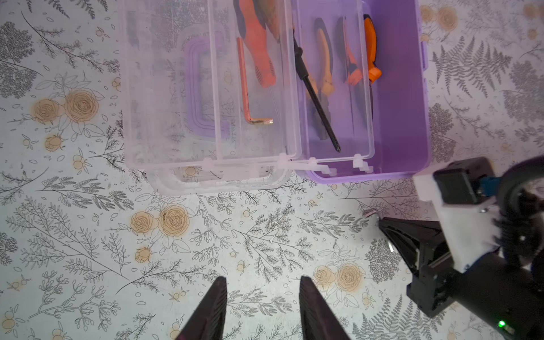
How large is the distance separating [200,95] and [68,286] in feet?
0.94

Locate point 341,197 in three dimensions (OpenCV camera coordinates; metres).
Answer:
(0.116, 0.027, 0.286)

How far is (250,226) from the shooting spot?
268mm

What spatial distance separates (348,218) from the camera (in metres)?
0.29

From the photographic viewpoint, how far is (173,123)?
0.853ft

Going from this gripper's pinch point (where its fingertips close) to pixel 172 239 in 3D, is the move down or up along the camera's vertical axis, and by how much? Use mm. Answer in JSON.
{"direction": "down", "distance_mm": 26}

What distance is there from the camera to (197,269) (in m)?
0.26

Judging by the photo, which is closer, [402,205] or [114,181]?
[114,181]

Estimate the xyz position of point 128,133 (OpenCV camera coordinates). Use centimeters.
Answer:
(-17.9, -5.7, 25.2)

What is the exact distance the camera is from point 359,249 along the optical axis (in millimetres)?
286

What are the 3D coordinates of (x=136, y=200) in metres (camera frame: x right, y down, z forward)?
(-0.169, 0.027, 0.252)

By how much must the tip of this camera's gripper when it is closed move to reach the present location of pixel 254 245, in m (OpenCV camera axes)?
(-0.013, 0.037, 0.174)

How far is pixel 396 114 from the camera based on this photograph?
0.26 metres

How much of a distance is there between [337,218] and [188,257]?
21.7cm

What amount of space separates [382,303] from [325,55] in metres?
0.35

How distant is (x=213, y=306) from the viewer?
73mm

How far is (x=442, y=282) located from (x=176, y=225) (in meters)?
0.30

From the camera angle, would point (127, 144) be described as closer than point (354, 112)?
Yes

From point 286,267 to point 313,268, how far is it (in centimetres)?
4.1

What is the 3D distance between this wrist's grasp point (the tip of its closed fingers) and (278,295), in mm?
205

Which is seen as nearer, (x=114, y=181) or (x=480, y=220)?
(x=480, y=220)

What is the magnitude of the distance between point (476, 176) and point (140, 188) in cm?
35.6

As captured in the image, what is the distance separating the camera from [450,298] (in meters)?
0.20

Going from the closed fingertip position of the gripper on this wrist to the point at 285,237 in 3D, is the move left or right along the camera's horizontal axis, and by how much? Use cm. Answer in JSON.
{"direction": "right", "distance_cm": 3.2}

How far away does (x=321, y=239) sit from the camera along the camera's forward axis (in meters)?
0.28
